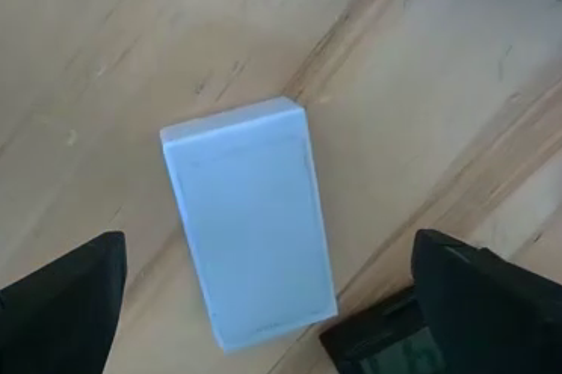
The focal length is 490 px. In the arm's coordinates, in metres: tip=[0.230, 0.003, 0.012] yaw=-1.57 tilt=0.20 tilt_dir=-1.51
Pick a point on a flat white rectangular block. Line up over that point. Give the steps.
Flat white rectangular block: pixel (248, 239)
Where the gripper would land: (261, 229)
Offset right in the image ≈ -0.003 m
Offset up in the image ≈ -0.002 m
Image right, in the arm's axes = (cos(yaw), sin(yaw)) = (cos(-1.57), sin(-1.57)) = (0.001, -1.000)
Image up, in the arm's axes = (-sin(yaw), cos(yaw)) = (1.000, 0.001)
Move = offset right × image right + offset up × image up = -0.003 × (0.001, -1.000) + (-0.002) × (1.000, 0.001) = (-0.002, 0.003) m
New position = tip + move = (0.230, 0.003) + (-0.002, 0.003) = (0.228, 0.006) m
Distance to move = √((-0.002)² + 0.003²) = 0.004 m
Lined up before the move (within 0.02 m)? 0.004 < 0.02, so yes
